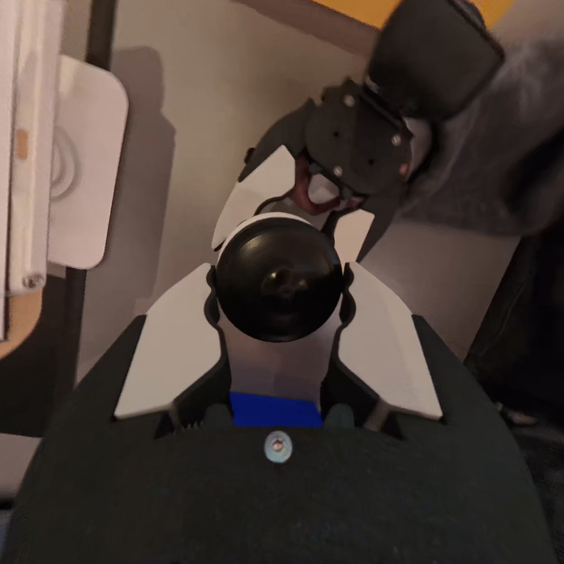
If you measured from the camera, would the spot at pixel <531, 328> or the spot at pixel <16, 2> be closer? the spot at pixel <16, 2>
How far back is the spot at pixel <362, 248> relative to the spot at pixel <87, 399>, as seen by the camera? 4.7 in
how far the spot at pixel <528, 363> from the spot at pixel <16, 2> 25.4 in
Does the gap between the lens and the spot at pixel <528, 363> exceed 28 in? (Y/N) N
